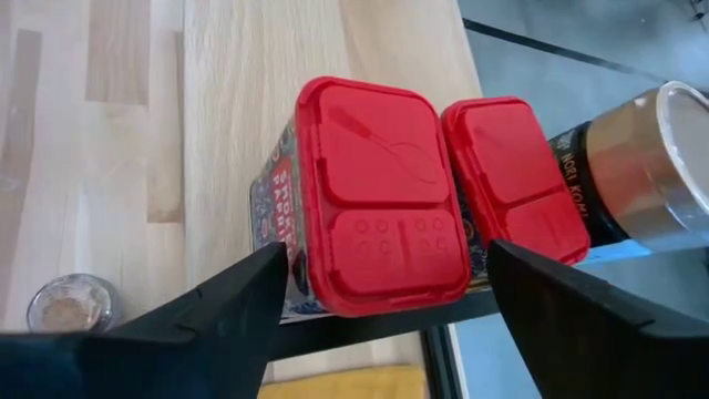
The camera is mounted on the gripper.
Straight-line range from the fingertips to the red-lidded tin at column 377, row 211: 2.1 cm.
